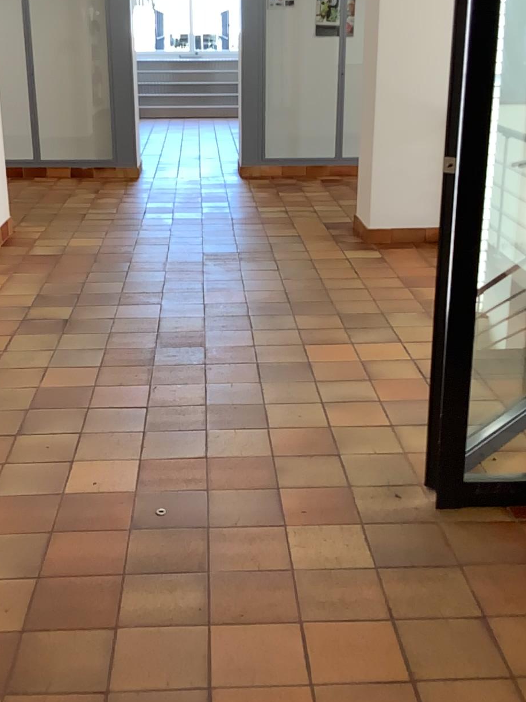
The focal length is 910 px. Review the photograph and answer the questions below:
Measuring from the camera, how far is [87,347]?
4578 mm

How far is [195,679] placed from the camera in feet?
7.67

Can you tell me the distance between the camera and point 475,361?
13.5ft

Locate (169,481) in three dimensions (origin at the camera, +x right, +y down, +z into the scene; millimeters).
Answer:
(-338, 468, 3320)

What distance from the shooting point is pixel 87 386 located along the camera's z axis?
4.13 metres

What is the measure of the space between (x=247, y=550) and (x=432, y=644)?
67 cm

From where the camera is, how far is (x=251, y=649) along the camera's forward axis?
245 centimetres

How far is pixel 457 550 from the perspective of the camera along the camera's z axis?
2895 millimetres

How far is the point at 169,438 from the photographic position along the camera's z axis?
3657 mm

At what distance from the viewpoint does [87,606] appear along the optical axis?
2618 mm

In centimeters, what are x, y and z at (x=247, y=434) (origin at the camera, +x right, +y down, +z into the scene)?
(-7, 33, 370)

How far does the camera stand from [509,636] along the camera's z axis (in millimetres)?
2506

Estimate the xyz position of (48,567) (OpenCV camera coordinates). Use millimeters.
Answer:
(-648, 652, 2792)
